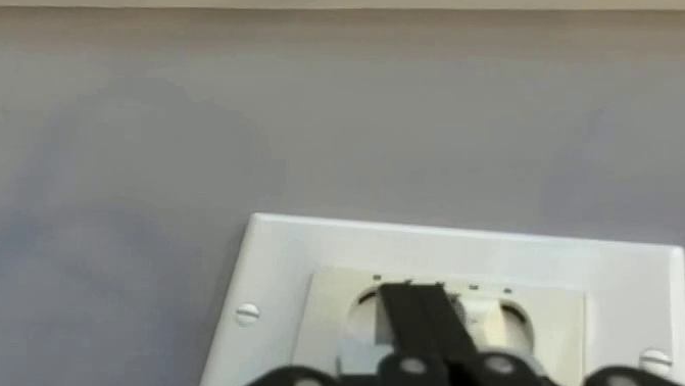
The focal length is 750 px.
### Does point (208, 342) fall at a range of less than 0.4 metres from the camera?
yes

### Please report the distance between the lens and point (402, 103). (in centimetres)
23.0

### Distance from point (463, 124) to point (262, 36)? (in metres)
0.076

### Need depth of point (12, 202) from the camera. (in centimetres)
22.1

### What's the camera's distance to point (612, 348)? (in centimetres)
17.6

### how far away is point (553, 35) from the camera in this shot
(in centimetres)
24.1

